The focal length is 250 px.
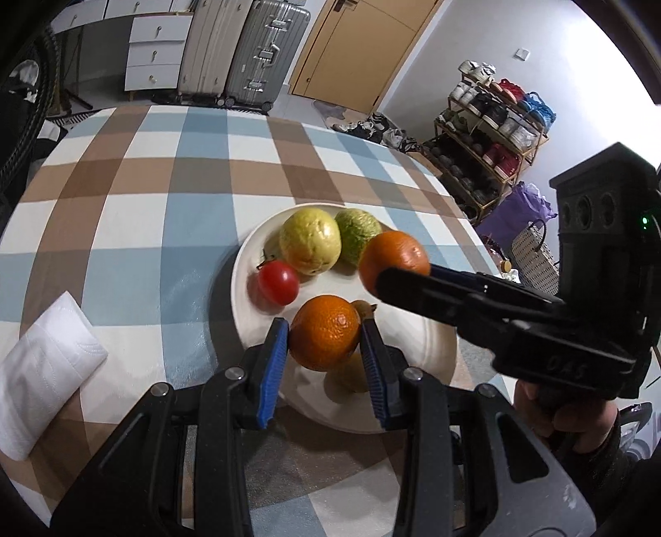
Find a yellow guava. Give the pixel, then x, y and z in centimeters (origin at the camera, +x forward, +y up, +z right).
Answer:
(310, 241), at (17.5, 1.3, -0.9)

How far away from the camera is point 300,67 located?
163.8 cm

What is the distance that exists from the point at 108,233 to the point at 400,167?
470 mm

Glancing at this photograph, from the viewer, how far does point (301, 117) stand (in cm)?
156.5

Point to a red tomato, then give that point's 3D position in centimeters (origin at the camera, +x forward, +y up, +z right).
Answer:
(279, 282), at (16.2, -1.5, -2.9)

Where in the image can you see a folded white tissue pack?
(41, 371)

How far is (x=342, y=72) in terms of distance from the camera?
1.772m

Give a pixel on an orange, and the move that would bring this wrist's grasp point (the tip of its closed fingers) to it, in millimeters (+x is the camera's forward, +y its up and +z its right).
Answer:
(324, 332), offset (-19, 2, 1)

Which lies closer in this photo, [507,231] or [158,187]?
[158,187]

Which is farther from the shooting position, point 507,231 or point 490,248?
point 507,231

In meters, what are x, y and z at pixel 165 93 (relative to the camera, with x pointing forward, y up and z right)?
(1.051, 0.994, -0.949)

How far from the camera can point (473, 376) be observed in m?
0.216

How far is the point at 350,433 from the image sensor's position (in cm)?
14.4

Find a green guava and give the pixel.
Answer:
[356, 235]

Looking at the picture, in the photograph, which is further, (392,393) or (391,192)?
(391,192)

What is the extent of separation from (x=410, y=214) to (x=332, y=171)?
0.421ft

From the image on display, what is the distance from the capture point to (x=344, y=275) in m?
0.223

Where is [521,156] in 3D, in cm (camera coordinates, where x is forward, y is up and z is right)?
(102.2, 58.2, 111.9)

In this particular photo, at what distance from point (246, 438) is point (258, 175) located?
25.1 centimetres

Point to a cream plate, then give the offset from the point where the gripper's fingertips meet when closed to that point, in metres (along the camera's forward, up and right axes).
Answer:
(429, 343), offset (0.082, -0.043, 0.099)

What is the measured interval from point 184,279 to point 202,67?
1498 mm

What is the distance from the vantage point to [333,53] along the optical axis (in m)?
1.584

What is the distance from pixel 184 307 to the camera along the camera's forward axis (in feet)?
0.502
